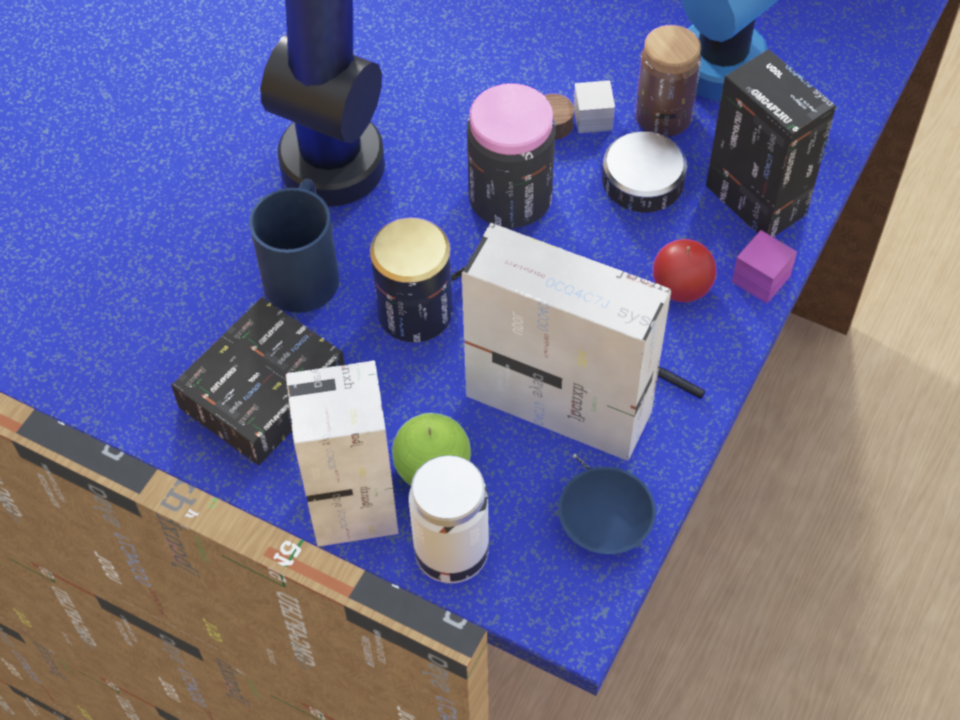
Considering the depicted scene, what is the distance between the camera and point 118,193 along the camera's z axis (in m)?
1.625

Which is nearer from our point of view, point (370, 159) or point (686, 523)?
point (370, 159)

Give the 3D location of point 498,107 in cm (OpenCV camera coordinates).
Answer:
(1.8, -24.3, 151.0)

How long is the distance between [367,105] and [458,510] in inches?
18.20

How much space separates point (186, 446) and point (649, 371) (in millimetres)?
439

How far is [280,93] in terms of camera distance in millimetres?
1508

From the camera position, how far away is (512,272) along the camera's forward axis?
4.315 ft

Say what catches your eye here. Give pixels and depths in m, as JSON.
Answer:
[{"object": "can", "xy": [412, 279], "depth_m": 1.430}, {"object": "jar", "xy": [510, 155], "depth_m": 1.498}]

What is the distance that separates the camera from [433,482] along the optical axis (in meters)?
1.299

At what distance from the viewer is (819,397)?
237.9 centimetres

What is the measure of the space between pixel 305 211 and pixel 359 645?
0.804 meters

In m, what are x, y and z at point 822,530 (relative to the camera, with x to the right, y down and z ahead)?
(0.494, 0.246, 2.260)

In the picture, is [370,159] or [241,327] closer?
[241,327]

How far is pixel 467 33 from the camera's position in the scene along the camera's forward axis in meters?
1.740

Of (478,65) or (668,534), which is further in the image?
(478,65)

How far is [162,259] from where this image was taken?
157.9 centimetres

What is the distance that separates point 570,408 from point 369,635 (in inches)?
26.75

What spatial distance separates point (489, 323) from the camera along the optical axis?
1.363 metres
